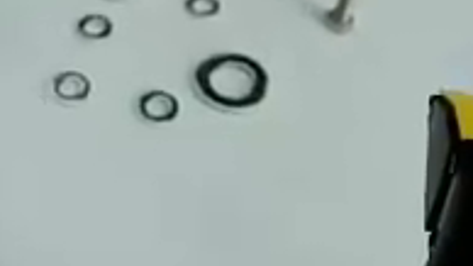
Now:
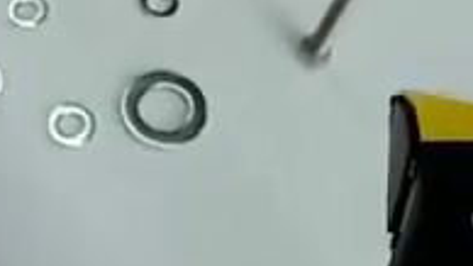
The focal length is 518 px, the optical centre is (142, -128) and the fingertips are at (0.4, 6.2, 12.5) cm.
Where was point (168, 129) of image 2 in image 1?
[239, 97]
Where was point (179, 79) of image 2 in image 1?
[237, 58]
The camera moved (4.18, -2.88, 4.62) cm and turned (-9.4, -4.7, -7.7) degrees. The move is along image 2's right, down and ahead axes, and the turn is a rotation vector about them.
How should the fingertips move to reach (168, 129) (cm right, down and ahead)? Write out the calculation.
Same point in image 1: (239, 97)
Lens distortion: large, but it has little effect on this depth
Corrected for the turn = (239, 97) rotated by (9.4, 4.7, 7.7) degrees = (252, 18)
Disparity in y = 18 - 129 = -111 px
Pixels from centre = 18 - (-128) = 146 px
Depth = (focal length * move down - pixels from centre * move ahead) / disparity = (518 * (-2.88) - 146 * 4.62) / (-111) = (-1491.84 - 674.52) / (-111) = -2166.36 / (-111) = 19.5 cm
Right of the camera ≈ 1.1 cm
Down from the camera ≈ 10.6 cm
Offset = (right, down, depth) - fingertips = (1.1, 10.6, 19.5) - (0.4, 6.2, 12.5) = (0.7, 4.4, 7.0) cm
Between the fingers? no
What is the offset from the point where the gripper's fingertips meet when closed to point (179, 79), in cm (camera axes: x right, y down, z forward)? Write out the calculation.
Same point in image 1: (237, 58)
Lens distortion: large, but it has little effect on this depth
Corrected for the turn = (237, 58) rotated by (9.4, 4.7, 7.7) degrees = (257, -18)
Disparity in y = -18 - 79 = -97 px
Pixels from centre = -18 - (-128) = 110 px
Depth = (focal length * move down - pixels from centre * move ahead) / disparity = (518 * (-2.88) - 110 * 4.62) / (-97) = (-1491.84 - 508.2) / (-97) = -2000.04 / (-97) = 20.6 cm
Right of the camera ≈ 1.5 cm
Down from the camera ≈ 8.7 cm
Offset = (right, down, depth) - fingertips = (1.5, 8.7, 20.6) - (0.4, 6.2, 12.5) = (1.1, 2.5, 8.1) cm
Between the fingers? no
